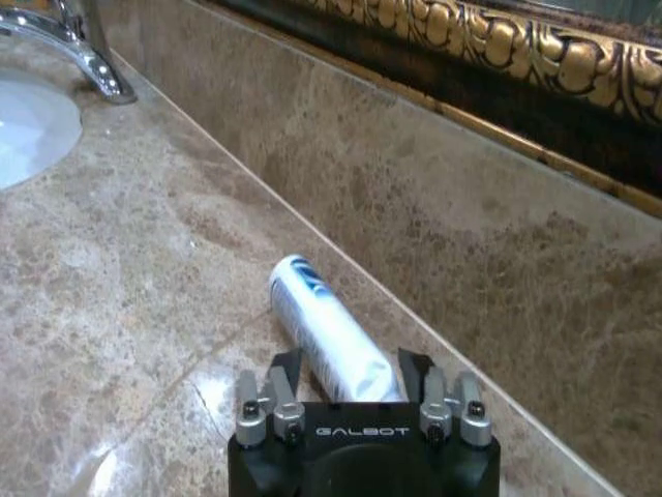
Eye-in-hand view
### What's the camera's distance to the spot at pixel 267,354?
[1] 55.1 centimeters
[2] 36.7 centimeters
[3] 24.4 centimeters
[3]

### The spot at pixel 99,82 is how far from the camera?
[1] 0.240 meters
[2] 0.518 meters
[2]

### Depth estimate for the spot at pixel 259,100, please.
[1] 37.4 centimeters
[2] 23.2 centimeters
[1]

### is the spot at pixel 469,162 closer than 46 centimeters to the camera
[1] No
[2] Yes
[2]

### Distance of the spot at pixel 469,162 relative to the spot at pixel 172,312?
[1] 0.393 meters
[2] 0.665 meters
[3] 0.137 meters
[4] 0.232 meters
[4]

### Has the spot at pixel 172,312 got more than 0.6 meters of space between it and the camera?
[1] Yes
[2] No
[2]

